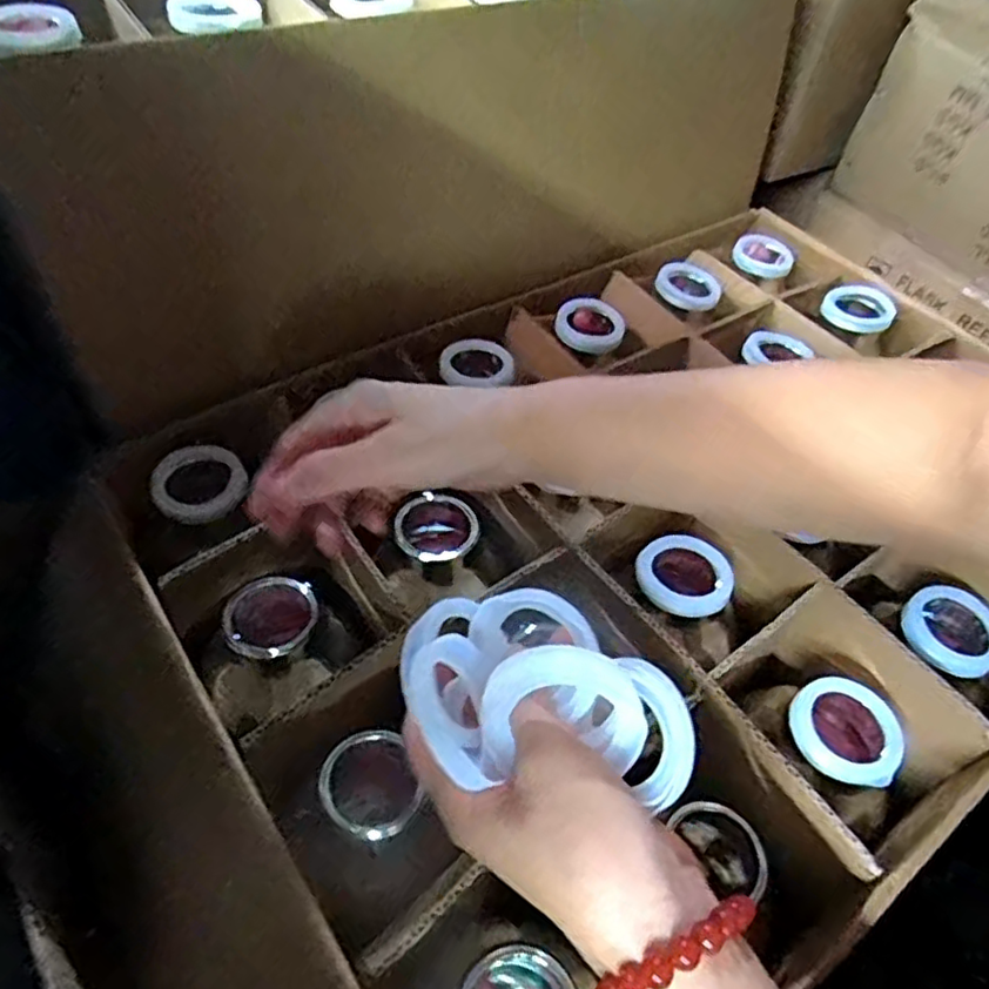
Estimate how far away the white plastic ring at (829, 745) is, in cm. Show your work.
Opposite edges: (789, 732), (904, 732)
True span ≈ 6.2 cm
Apparent span = 904 - 789 = 115 px
Focal length ≈ 770 px
Depth = focal length * true span / apparent span = 770 * 6.2 / 115 = 41.5 cm
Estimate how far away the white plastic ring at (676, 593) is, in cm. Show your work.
Opposite edges: (634, 575), (734, 575)
True span ≈ 6.1 cm
Apparent span = 734 - 634 = 100 px
Depth = focal length * true span / apparent span = 770 * 6.1 / 100 = 47.0 cm
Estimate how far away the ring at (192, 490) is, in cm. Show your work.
Opposite edges: (148, 483), (249, 483)
True span ≈ 6.3 cm
Apparent span = 249 - 148 = 101 px
Depth = focal length * true span / apparent span = 770 * 6.3 / 101 = 48.0 cm
